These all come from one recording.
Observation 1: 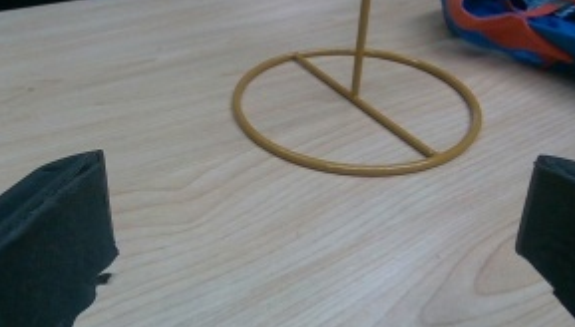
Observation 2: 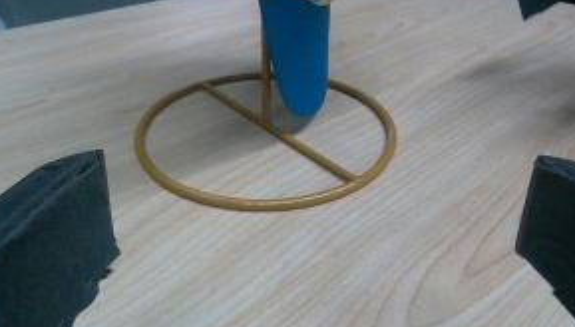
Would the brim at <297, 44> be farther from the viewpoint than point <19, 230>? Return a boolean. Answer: True
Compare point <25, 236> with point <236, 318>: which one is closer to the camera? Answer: Point <25, 236>.
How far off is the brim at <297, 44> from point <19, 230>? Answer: Approx. 0.195 m.
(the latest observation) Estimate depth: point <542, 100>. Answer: Approx. 0.313 m.
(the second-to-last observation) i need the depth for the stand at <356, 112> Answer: Approx. 0.280 m.
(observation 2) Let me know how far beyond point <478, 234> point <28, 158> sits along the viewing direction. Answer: Approx. 0.045 m.
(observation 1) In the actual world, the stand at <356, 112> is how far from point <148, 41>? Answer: Approx. 0.208 m.
